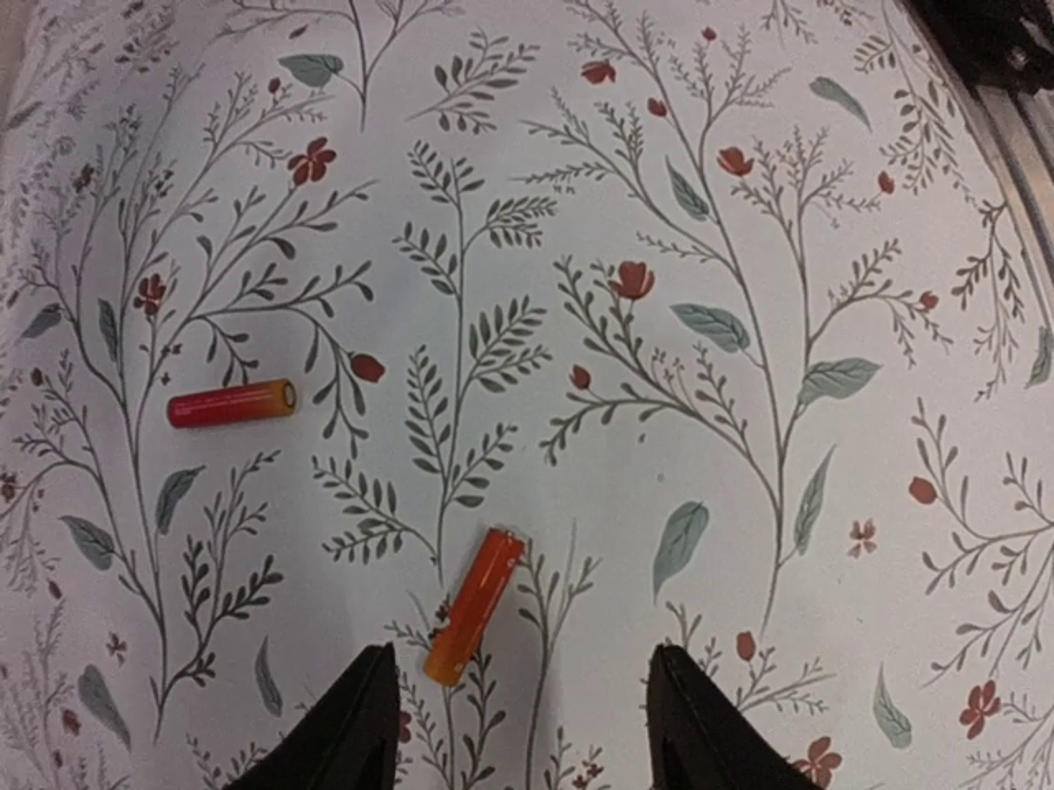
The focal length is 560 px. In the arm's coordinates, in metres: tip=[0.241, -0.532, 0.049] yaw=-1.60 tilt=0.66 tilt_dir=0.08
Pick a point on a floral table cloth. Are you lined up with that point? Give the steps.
Floral table cloth: pixel (661, 288)
Where the gripper would land, going straight down: (538, 627)
Offset right in the picture: about 0.035 m
Offset up in the picture: about 0.093 m
Picture right, in the arm's axes = (cos(yaw), sin(yaw)) = (cos(-1.60), sin(-1.60)) = (-0.029, -1.000)
Picture up, in the arm's axes = (-sin(yaw), cos(yaw)) = (1.000, -0.029)
Move = offset right * picture right + offset up * picture up = 0.035 * (-0.029, -1.000) + 0.093 * (1.000, -0.029) = (0.092, -0.038) m
Goal = tip + move = (0.241, -0.532) + (0.092, -0.038) = (0.333, -0.570) m
Length of the move = sqrt(0.092^2 + (-0.038)^2) = 0.100 m
Lined up (within 0.02 m)? 0.100 >= 0.02, so no
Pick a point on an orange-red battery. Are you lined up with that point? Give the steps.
Orange-red battery: pixel (269, 399)
Where the gripper would land, going straight down: (538, 627)
Offset right in the picture: about -0.076 m
Offset up in the picture: about 0.061 m
Picture right, in the arm's axes = (cos(yaw), sin(yaw)) = (cos(-1.60), sin(-1.60)) = (-0.029, -1.000)
Picture up, in the arm's axes = (-sin(yaw), cos(yaw)) = (1.000, -0.029)
Move = offset right * picture right + offset up * picture up = -0.076 * (-0.029, -1.000) + 0.061 * (1.000, -0.029) = (0.063, 0.074) m
Goal = tip + move = (0.241, -0.532) + (0.063, 0.074) = (0.304, -0.458) m
Length of the move = sqrt(0.063^2 + 0.074^2) = 0.097 m
Lined up (within 0.02 m)? 0.097 >= 0.02, so no
